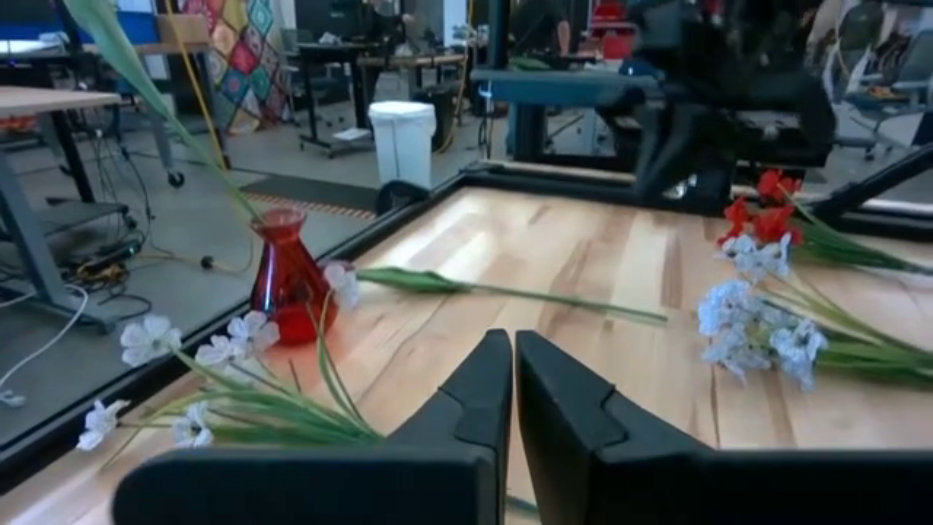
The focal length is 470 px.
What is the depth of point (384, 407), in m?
0.32
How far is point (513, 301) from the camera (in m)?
0.44
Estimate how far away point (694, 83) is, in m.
0.35
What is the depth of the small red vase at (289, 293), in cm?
36.6
